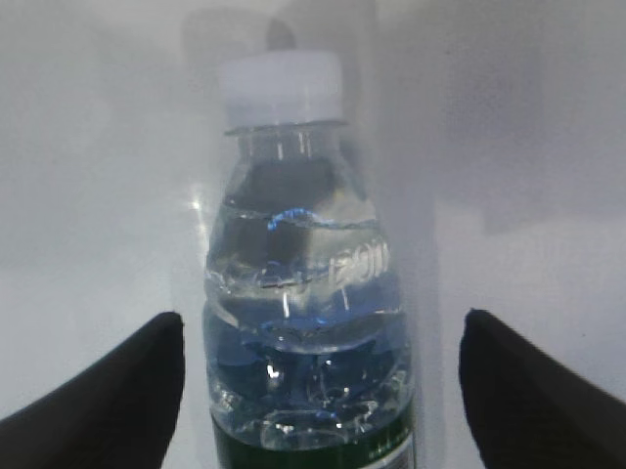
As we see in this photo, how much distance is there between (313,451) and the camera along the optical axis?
0.117m

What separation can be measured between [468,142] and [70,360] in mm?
158

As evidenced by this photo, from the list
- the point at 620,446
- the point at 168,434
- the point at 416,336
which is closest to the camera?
the point at 620,446

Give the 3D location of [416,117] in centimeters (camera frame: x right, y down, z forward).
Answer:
(3.3, -3.3, 15.5)

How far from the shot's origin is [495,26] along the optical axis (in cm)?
14.9

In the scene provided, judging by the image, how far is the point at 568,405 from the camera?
0.255 ft

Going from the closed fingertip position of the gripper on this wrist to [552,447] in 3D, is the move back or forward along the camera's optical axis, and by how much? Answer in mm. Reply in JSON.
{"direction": "back", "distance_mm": 42}

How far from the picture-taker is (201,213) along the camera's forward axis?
0.533 ft

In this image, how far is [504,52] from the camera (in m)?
0.151

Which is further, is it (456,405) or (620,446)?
(456,405)

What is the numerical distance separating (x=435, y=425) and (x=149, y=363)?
123 mm

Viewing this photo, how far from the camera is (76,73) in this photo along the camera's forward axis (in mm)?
153

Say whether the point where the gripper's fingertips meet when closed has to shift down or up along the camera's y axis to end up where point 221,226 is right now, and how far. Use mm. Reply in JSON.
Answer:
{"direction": "up", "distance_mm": 29}

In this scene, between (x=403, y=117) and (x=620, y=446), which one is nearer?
(x=620, y=446)

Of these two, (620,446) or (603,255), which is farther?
(603,255)

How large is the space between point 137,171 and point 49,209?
33mm

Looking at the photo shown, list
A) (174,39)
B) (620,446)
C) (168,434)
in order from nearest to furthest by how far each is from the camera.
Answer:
(620,446) → (168,434) → (174,39)

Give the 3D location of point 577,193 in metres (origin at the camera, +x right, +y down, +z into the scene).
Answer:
(0.087, -0.008, 0.160)

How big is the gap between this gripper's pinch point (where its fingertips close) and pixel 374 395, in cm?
1.9

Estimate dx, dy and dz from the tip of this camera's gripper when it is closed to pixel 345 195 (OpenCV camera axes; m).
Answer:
(0.009, -0.039, 0.039)

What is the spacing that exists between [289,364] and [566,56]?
12.5cm

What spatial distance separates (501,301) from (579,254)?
0.030 m

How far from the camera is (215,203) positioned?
162mm

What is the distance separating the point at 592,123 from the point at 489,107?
0.109 ft

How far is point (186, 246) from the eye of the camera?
165 millimetres

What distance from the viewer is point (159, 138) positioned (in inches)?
6.18

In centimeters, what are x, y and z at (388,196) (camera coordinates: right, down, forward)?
(2.5, -0.7, 16.1)
